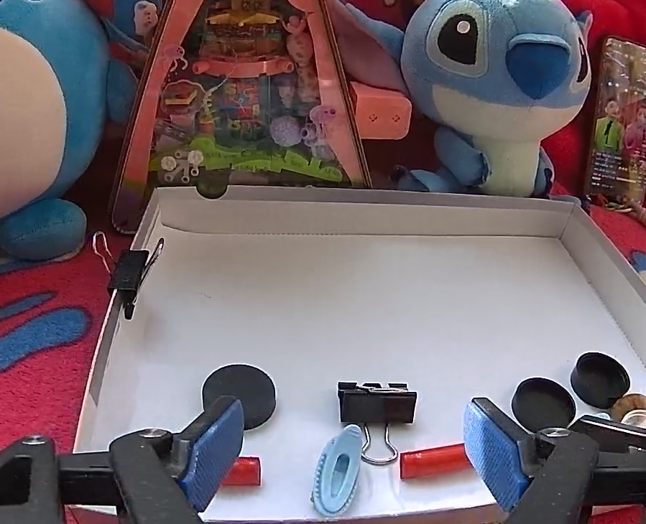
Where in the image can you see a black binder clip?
(376, 403)

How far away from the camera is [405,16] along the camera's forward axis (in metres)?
0.394

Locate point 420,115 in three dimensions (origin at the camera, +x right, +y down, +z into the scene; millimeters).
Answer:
(69, -106, 372)

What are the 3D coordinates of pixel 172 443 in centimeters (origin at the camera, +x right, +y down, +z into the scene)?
(-3.1, 3.6, 10.1)

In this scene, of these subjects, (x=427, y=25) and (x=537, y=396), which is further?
(x=427, y=25)

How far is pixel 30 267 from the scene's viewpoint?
1.007 ft

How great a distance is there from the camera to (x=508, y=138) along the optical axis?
0.354 m

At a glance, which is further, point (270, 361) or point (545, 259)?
point (545, 259)

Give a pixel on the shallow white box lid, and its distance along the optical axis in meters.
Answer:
(188, 211), 0.344 meters

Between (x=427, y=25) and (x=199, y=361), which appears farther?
(x=427, y=25)

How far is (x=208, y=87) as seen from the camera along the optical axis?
1.060 feet

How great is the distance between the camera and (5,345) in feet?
0.816

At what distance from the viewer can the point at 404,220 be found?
1.189 ft

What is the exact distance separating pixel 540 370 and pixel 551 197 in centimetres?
17.0

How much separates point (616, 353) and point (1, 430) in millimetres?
338

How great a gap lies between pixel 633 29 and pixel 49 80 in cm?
49.5

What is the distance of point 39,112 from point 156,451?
244 mm

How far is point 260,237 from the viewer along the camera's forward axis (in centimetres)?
35.1

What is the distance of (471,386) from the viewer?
26.1cm
